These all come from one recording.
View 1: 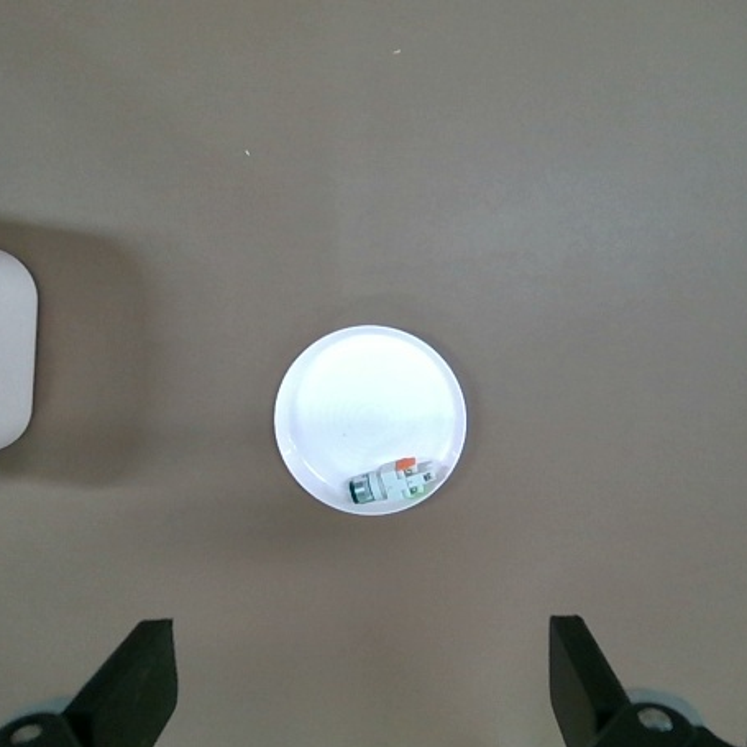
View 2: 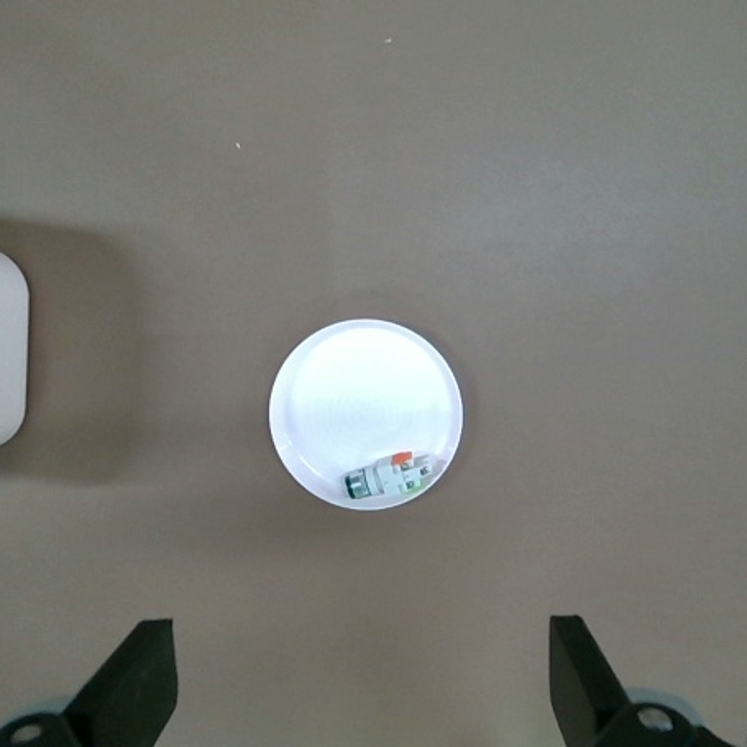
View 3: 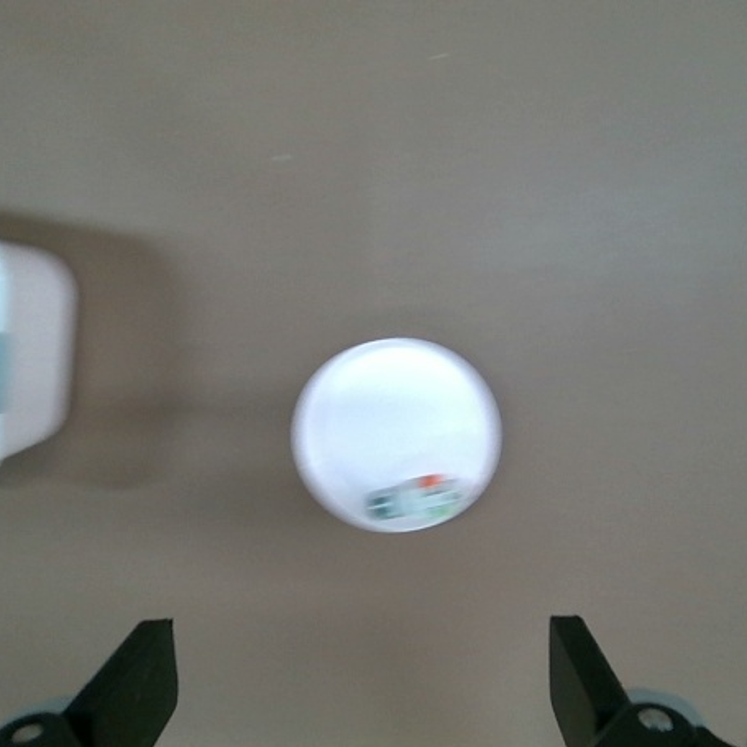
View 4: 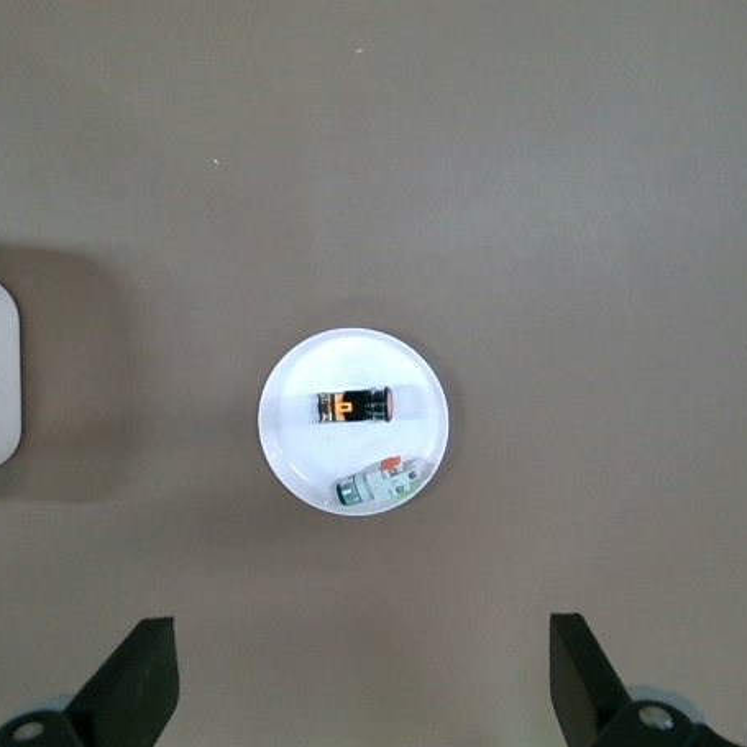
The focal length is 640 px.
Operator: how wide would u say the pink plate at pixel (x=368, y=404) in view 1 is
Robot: 186mm
